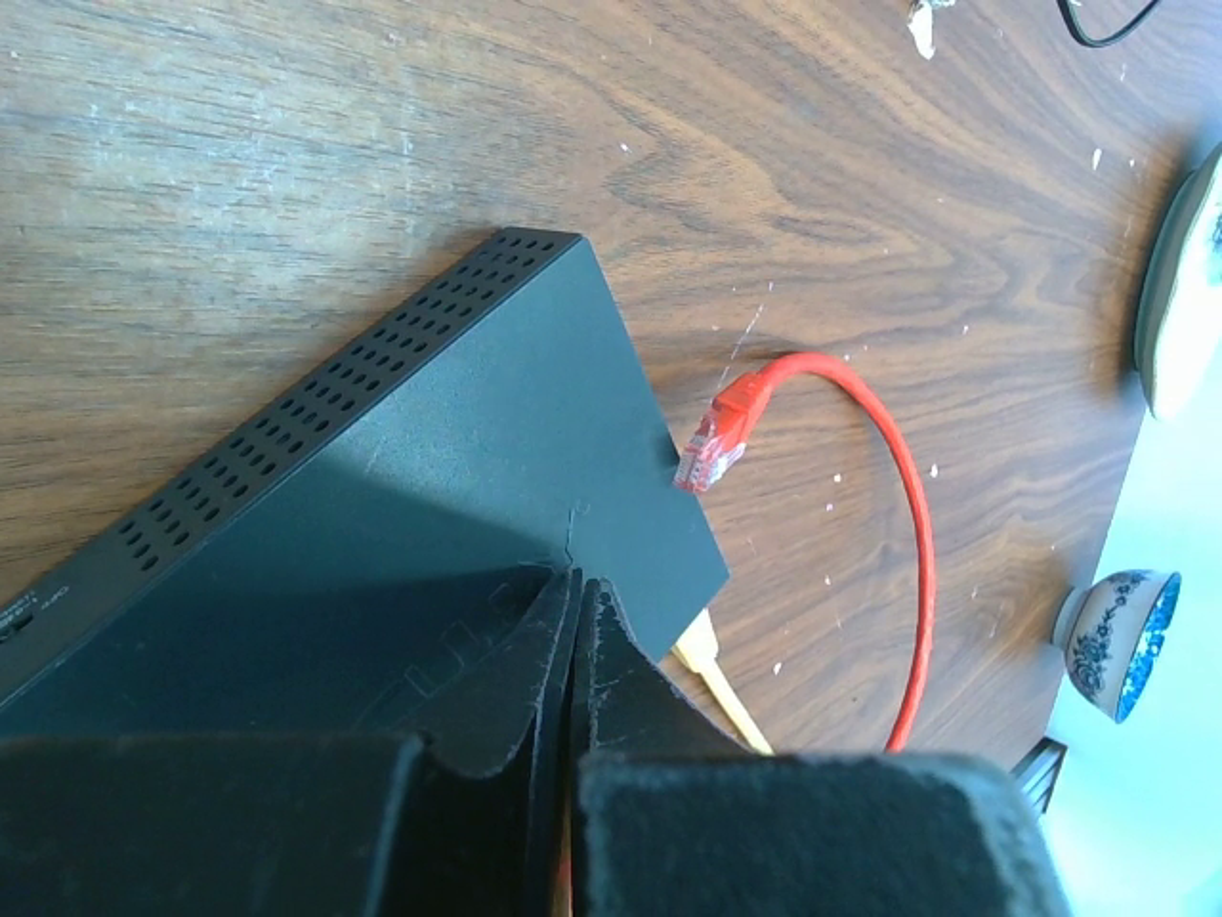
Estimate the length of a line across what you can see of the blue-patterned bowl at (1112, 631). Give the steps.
True size ≈ 9.6 cm
Opposite edges: (1081, 694), (1136, 572)
Size in the image = √((1136 − 1081)² + (694 − 572)²) = 134 px
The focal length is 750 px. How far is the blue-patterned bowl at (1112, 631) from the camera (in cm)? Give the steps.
Distance from the camera = focal length × true size / size in the image = 750 × 9.6 / 134 = 53.7 cm
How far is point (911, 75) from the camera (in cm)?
22.9
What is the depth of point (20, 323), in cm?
10.1
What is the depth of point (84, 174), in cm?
10.1
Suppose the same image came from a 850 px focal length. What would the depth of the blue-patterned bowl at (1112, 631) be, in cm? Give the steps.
Distance from the camera = focal length × true size / size in the image = 850 × 9.6 / 134 = 60.9 cm
